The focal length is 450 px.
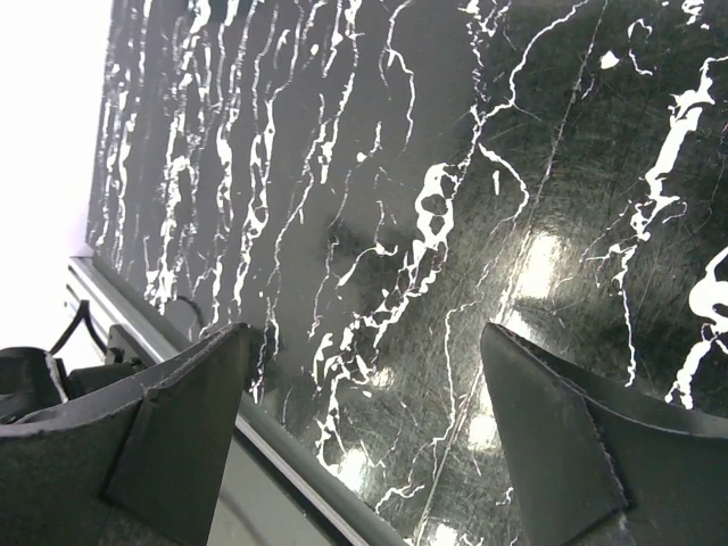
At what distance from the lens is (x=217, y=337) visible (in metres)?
0.131

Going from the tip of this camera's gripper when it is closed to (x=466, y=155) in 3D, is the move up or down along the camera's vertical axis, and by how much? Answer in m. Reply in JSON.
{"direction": "up", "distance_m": 0.080}

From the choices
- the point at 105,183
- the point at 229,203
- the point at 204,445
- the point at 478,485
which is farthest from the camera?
the point at 105,183

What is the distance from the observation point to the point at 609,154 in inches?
7.02

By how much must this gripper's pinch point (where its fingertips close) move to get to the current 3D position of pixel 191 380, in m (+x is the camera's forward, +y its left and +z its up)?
(-0.046, 0.039, -0.004)

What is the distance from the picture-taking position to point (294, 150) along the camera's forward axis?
310 mm

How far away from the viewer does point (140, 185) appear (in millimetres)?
483

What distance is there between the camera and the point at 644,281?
0.170 metres

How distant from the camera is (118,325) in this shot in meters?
0.511

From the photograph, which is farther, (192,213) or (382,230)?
(192,213)

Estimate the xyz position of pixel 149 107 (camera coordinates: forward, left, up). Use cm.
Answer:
(46.8, 23.2, 18.1)

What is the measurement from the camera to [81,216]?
24.95 inches

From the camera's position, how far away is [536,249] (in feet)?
0.649

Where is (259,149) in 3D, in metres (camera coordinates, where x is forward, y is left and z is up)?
(0.336, 0.082, 0.097)

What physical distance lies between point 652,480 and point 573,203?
0.482 ft

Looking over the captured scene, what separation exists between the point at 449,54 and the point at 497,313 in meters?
0.134

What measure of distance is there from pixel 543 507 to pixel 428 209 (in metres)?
0.163

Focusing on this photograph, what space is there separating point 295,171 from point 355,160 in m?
0.058

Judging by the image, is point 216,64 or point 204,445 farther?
point 216,64

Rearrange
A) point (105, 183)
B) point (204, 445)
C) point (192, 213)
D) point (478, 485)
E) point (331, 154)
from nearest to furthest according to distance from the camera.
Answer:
point (204, 445)
point (478, 485)
point (331, 154)
point (192, 213)
point (105, 183)

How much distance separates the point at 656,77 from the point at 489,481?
7.37 inches

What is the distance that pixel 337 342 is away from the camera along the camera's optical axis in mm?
282

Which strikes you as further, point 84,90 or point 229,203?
point 84,90

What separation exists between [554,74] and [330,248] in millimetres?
157

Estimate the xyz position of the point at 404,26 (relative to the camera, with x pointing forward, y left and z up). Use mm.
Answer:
(246, -20, 140)

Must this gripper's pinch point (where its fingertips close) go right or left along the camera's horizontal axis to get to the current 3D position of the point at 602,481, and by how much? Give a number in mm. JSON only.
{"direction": "right", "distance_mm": 41}

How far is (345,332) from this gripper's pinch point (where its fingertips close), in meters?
0.129
